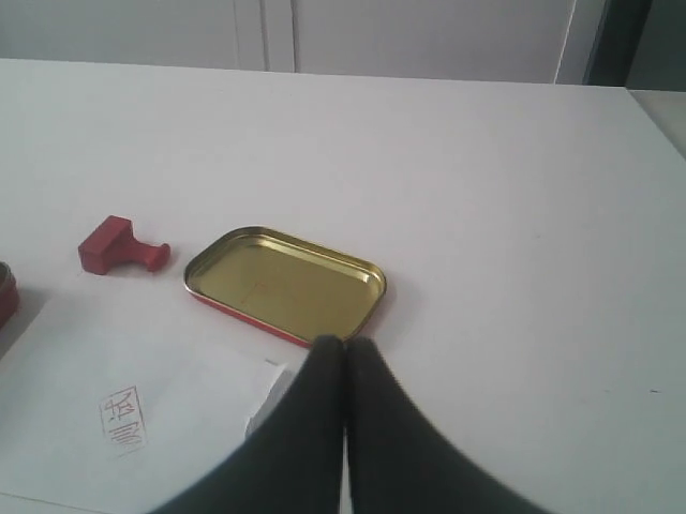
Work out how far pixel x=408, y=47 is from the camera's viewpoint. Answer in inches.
I'd estimate 35 in.

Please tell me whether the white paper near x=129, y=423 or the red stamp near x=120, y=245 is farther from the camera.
I think the red stamp.

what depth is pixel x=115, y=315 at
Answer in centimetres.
Looks like 35 cm.

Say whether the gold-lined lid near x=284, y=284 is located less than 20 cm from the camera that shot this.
no

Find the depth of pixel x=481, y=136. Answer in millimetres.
Pixel x=481, y=136 sits about 562 mm away.

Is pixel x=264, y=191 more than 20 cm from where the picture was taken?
yes

